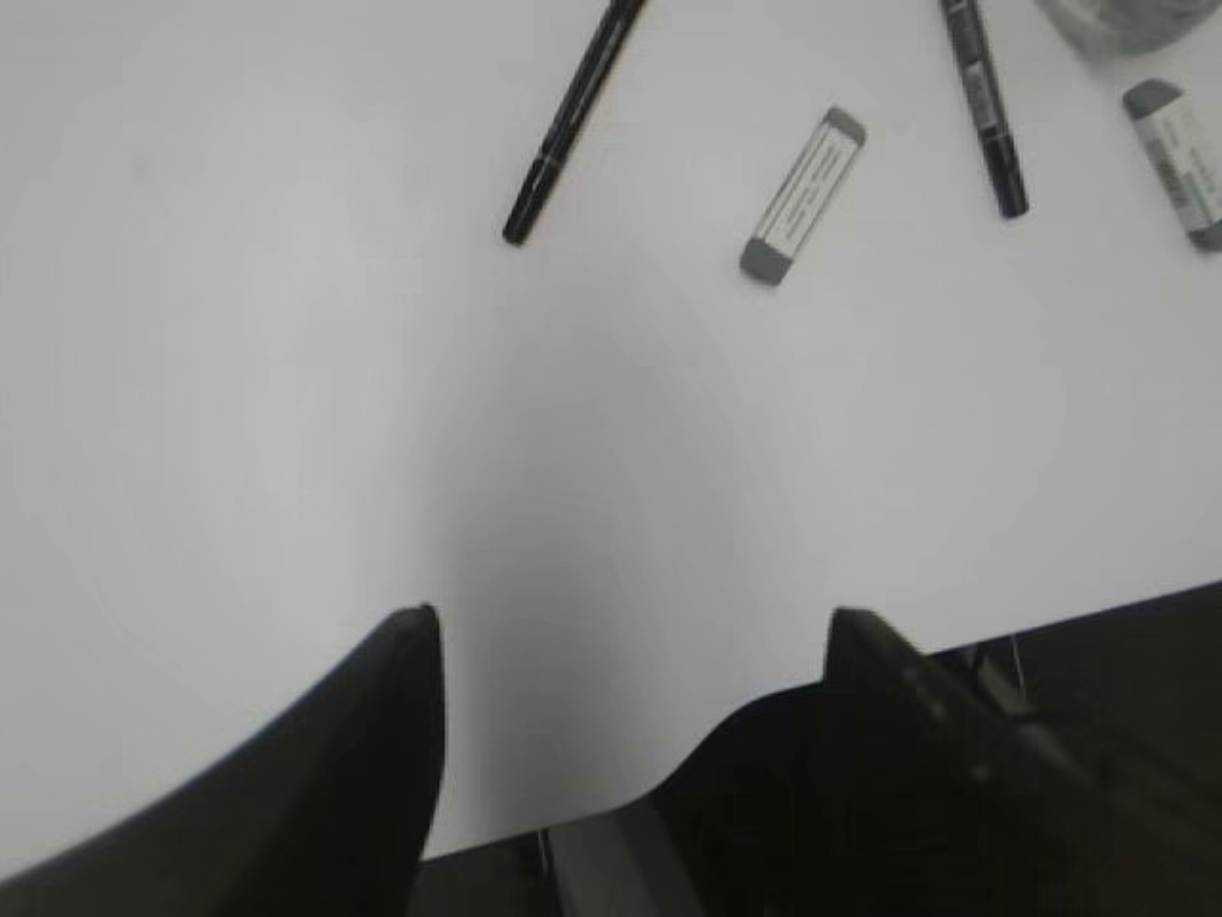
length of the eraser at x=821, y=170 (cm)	6.3
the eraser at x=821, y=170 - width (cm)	1.6
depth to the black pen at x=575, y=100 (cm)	30.2
